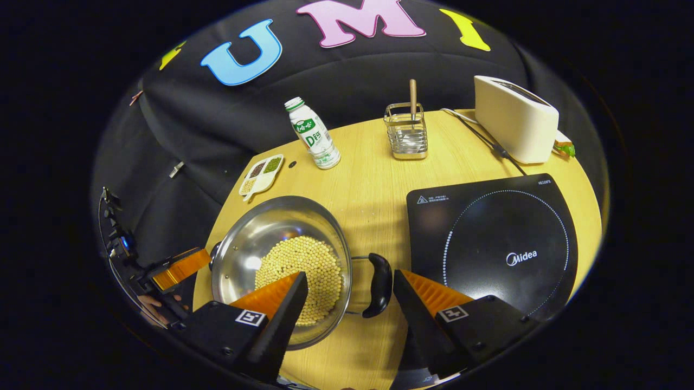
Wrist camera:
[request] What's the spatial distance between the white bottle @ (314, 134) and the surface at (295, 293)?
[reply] 0.328 meters
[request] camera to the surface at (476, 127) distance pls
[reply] 0.328 meters
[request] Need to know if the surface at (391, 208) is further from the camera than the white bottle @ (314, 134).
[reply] nope
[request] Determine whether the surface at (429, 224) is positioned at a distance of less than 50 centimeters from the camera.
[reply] yep
